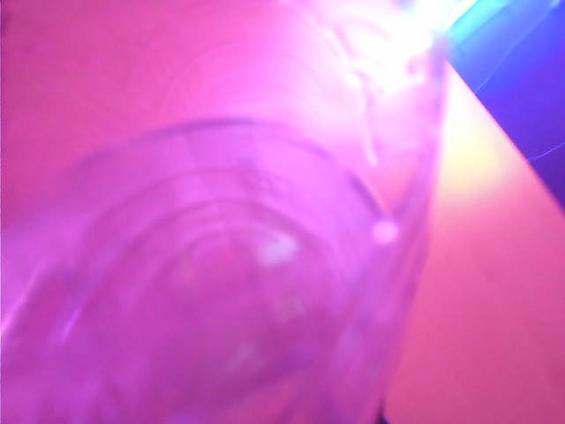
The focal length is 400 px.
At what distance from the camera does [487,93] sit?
160.0cm

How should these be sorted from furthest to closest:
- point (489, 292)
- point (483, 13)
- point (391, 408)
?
point (483, 13) > point (489, 292) > point (391, 408)

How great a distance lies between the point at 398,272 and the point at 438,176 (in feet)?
0.399

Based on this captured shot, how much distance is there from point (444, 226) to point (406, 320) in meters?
0.104

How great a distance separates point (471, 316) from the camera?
306 mm

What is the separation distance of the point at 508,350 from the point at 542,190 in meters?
0.233

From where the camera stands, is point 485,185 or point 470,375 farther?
point 485,185

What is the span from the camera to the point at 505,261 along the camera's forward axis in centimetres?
36.1

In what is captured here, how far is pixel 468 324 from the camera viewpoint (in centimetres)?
30.0

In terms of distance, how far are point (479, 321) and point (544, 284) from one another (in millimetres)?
118

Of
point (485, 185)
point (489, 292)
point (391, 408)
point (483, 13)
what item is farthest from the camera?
point (483, 13)

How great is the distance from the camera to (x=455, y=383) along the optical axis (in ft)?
0.880

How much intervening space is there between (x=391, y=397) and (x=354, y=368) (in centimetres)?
3.0

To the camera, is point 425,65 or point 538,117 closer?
point 425,65

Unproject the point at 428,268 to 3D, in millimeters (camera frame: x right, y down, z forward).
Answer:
(106, 44, 303)

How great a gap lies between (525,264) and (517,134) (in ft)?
4.745

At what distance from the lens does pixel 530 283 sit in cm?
36.6

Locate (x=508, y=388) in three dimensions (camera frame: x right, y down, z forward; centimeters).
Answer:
(16.1, 12.9, 29.3)

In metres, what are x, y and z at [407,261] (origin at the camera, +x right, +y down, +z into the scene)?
(0.088, 0.038, 0.297)

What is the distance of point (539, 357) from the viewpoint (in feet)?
1.080

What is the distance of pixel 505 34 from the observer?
4.766 feet

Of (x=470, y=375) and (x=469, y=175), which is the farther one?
(x=469, y=175)

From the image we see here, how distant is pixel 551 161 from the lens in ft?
5.108
